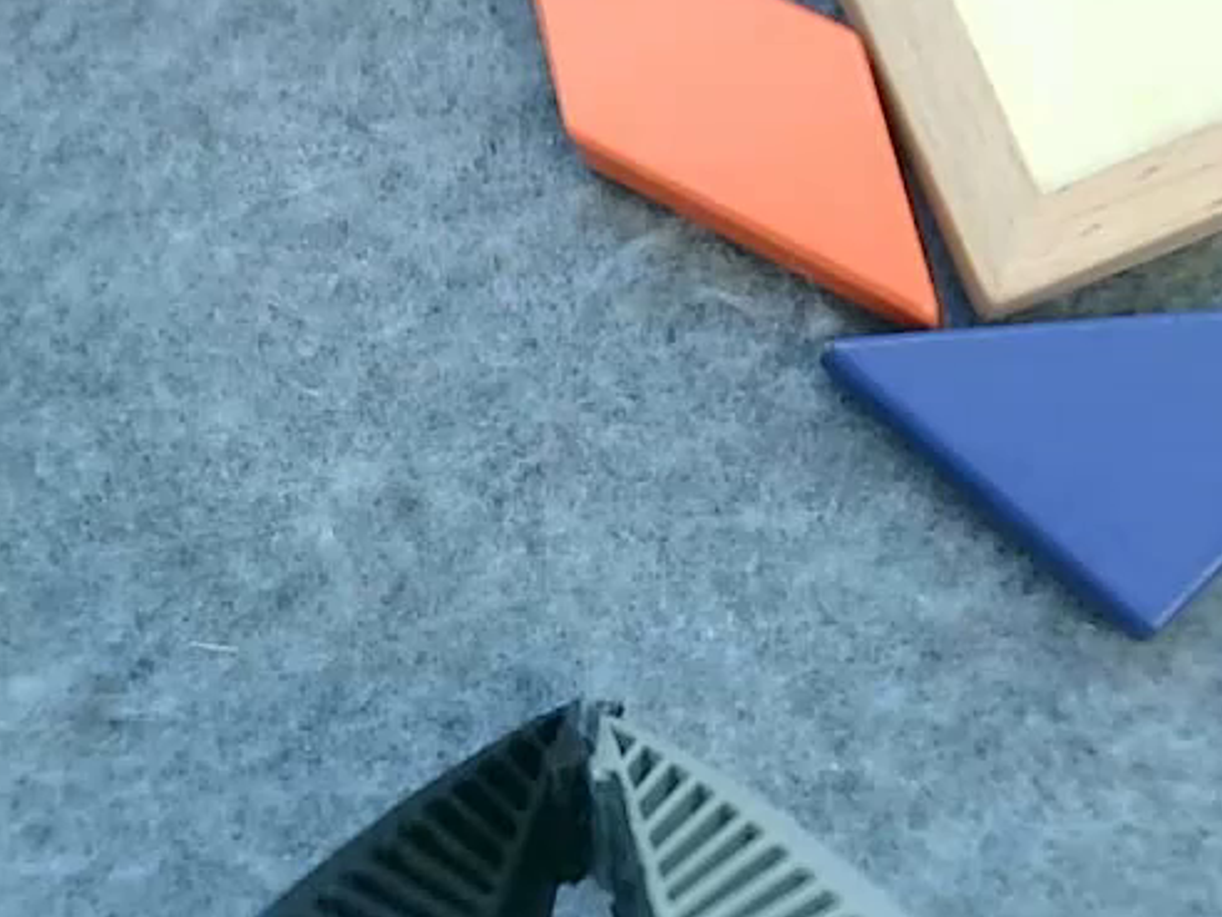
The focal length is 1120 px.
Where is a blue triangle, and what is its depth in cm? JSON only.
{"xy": [1136, 443], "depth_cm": 12.0}
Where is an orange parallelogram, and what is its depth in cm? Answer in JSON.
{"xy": [716, 95], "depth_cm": 13.1}
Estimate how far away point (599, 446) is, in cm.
13.9
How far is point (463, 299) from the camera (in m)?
0.144
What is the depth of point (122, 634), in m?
0.148
